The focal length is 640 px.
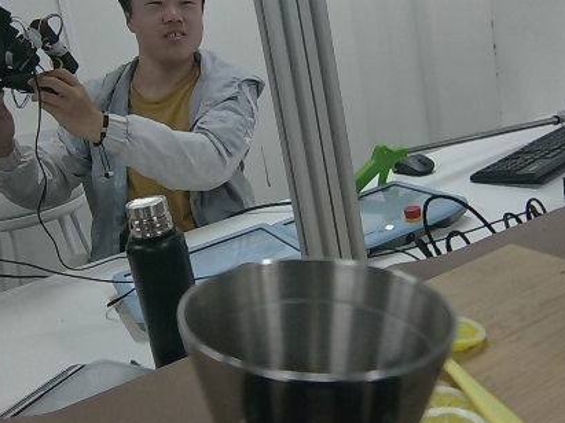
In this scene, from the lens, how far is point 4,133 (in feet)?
3.834

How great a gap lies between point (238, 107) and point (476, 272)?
0.839 meters

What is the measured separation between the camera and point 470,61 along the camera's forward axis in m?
2.463

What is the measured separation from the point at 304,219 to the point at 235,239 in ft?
1.724

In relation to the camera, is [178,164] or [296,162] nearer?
[296,162]

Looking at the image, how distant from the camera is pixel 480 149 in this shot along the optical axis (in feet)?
5.138

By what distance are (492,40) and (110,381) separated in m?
2.064

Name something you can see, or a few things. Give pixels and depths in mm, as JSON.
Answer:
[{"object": "person", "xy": [160, 140], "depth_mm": 1223}, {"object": "jigger", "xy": [316, 389], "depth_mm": 149}]

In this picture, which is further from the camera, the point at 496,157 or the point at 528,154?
the point at 496,157

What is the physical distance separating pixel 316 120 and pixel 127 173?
0.958 m

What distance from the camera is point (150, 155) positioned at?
4.001 feet

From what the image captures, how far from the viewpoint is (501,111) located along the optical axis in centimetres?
243.8

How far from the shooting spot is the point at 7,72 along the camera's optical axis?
1.061 m

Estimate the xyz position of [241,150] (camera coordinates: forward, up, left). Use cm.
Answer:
(136.0, 13.1, 8.8)

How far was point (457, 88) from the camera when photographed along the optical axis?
2558 millimetres

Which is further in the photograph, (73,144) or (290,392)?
(73,144)

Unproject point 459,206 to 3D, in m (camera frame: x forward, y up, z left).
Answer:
(1.113, 0.009, -0.304)

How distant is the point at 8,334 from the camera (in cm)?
99.8
